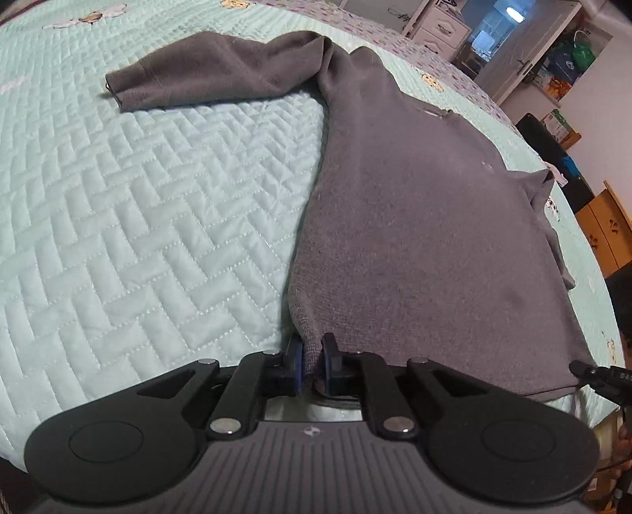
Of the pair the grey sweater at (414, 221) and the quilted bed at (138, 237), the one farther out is the grey sweater.
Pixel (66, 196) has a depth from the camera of 14 cm.
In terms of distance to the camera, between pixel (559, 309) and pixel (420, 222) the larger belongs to pixel (559, 309).
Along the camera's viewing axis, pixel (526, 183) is 43 cm out.
